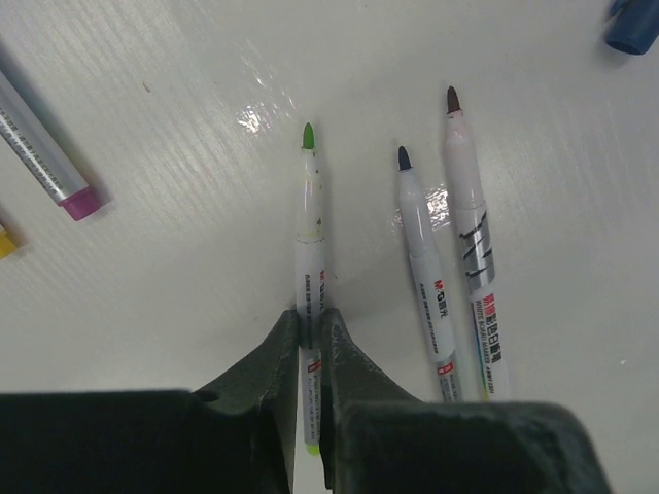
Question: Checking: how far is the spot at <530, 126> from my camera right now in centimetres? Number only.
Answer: 12.1

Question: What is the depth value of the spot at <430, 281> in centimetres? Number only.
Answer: 13.9

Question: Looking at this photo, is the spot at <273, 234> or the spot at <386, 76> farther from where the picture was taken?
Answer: spot at <273, 234>

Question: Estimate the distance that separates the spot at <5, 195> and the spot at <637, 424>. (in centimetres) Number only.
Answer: 26.5

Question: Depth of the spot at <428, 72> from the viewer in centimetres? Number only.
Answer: 11.4

